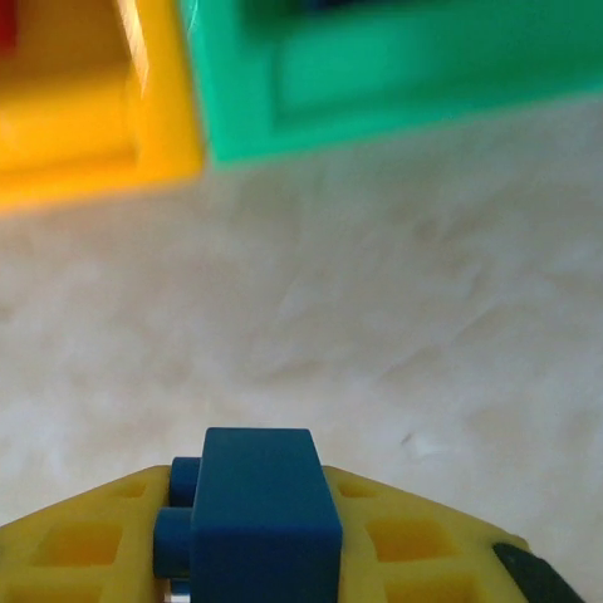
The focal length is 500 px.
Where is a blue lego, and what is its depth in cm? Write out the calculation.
Position in the image: (259, 537)
Edge pixels: (160, 515), (337, 515)
Size in pixels = 337 - 160 = 177 px
True size: about 2.5 cm
Distance from the camera = focal length * true size / size in pixels = 500 * 2.5 / 177 = 7.1 cm
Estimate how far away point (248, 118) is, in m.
0.112
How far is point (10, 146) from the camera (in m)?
0.115
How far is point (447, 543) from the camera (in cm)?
6.4
